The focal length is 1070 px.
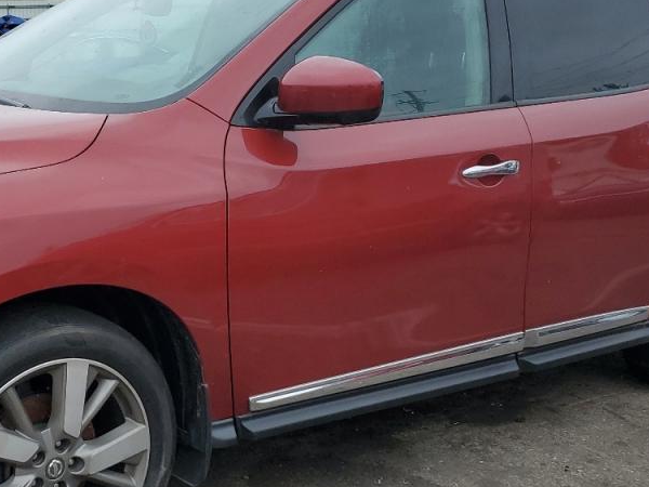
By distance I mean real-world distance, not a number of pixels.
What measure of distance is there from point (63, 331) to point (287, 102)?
841mm

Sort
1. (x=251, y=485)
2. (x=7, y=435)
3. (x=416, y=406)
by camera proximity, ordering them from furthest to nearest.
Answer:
(x=416, y=406) > (x=251, y=485) > (x=7, y=435)

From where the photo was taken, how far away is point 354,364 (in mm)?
3177

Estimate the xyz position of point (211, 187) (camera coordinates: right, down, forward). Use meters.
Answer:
(-0.30, -0.15, 2.79)

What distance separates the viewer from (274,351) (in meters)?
2.97

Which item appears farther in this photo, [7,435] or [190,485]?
[190,485]

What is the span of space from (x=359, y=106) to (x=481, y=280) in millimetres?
879

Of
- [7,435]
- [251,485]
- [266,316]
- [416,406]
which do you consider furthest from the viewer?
[416,406]

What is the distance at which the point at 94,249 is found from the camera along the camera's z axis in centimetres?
255

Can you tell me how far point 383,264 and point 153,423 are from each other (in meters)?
0.84

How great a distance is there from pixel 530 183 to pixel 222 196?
1.19 meters

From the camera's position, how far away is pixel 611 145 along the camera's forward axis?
151 inches

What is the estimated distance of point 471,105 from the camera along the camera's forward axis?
3482mm

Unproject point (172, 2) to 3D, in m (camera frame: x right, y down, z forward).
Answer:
(-0.50, -0.78, 3.48)

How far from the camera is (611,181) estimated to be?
3.84m

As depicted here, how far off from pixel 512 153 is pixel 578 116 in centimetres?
39

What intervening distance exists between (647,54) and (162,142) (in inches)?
85.6

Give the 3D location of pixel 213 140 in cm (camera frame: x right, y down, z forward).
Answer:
(-30, -28, 284)

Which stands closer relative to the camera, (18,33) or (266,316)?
(266,316)

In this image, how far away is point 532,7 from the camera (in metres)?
3.76

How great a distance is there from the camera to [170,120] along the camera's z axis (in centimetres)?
280

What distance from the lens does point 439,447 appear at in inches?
152
